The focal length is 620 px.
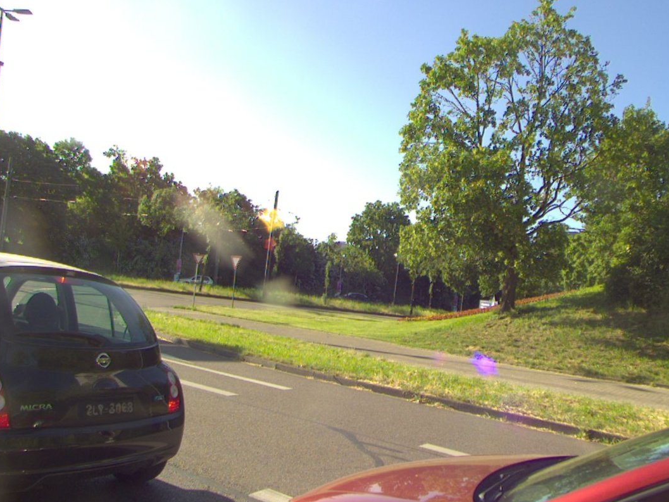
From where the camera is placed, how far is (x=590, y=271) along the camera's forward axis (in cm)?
5013

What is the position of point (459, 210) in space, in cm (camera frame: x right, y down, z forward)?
(449, -138, 2245)

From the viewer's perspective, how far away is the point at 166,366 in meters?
4.57

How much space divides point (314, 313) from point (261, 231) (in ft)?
123

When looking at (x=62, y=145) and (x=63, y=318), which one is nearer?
(x=63, y=318)

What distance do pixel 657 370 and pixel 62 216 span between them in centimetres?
6459

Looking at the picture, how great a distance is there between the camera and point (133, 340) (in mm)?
4290

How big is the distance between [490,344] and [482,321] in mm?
3617

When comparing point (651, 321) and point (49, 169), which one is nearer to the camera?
point (651, 321)

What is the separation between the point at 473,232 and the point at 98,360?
19168 mm

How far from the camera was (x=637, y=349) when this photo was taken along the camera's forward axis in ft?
58.1

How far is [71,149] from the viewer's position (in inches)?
2941

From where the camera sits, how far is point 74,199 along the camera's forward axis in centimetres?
6770

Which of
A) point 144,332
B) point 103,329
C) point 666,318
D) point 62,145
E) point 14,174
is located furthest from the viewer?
point 62,145

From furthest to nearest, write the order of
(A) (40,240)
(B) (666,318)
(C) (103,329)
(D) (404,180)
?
(A) (40,240), (D) (404,180), (B) (666,318), (C) (103,329)

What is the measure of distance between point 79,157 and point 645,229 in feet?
221

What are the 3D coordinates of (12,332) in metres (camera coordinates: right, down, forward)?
(-1.82, 0.45, 3.56)

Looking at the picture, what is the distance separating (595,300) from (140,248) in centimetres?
6154

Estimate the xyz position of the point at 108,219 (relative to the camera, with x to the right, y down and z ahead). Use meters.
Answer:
(-26.67, -3.41, 75.10)

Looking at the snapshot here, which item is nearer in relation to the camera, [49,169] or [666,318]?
[666,318]

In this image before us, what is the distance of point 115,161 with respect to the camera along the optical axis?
76018 mm

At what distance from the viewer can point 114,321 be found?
13.8 feet

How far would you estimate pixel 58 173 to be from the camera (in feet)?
222
